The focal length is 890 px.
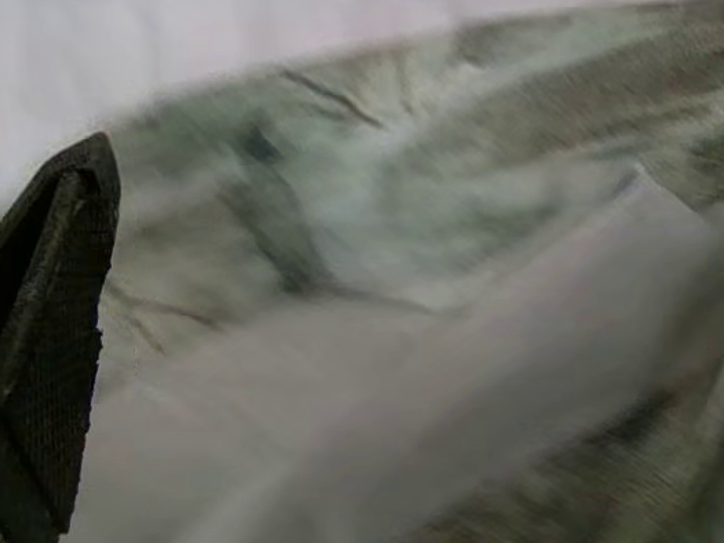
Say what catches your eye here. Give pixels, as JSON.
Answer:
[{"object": "cloth", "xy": [481, 319]}]

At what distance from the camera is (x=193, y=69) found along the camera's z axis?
35.8 cm

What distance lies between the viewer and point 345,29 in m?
0.284

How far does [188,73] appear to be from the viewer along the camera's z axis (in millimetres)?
362

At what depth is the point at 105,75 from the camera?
16.04 inches

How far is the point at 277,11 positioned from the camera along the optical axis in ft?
1.024
